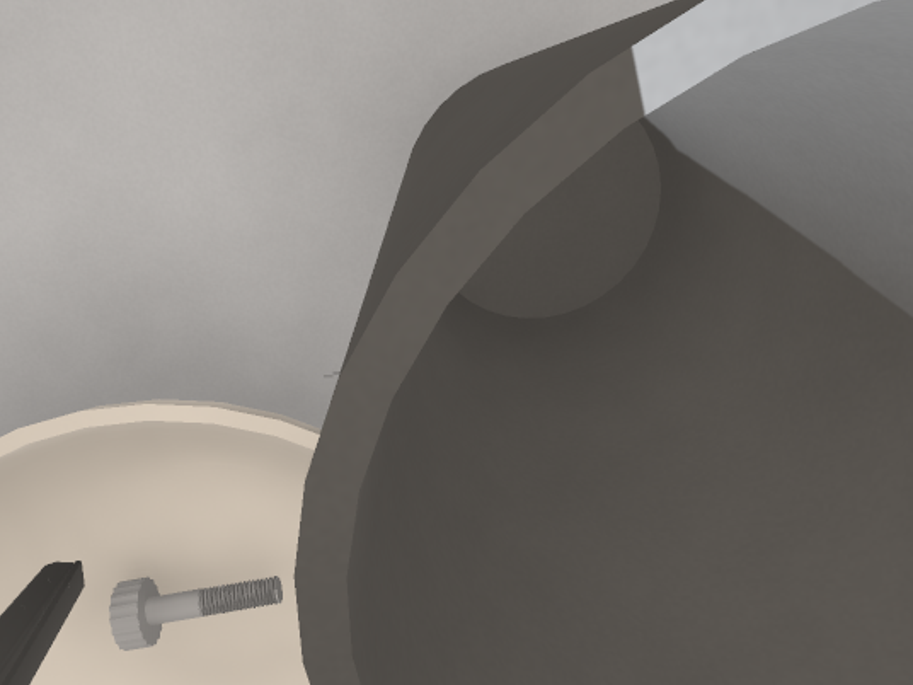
**Question:** how should the end effector move to reach the bolt, relative to itself
Give it in millimeters. A rough figure will do.
**Answer:** The move is 47 millimetres left, 17 millimetres down and 13 millimetres forward.

**Question:** Approach-axis distance from fingertips to the bowl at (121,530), please. Give it in millimeters. A rough figure will do.
**Answer:** Approx. 22 millimetres.

**Question:** Give the lateral move that would center the gripper on the bowl. Give it in millimeters. A rough figure will do.
**Answer:** Something like 54 millimetres left.

**Question:** In the wrist cam view, is the cup up or down from where the gripper points, and by how much? Give it in millimeters. A rough figure will do.
**Answer:** Estimate: 44 millimetres up.

**Question:** Is it the point at (11,133) or the point at (242,179) that's closer to the gripper fingers?
**Answer:** Closest is the point at (242,179).

**Question:** Tell me the sideways distance I'd have to cover to line up with the cup. Give it in millimeters. A rough figure will do.
**Answer:** Probably 44 millimetres right.

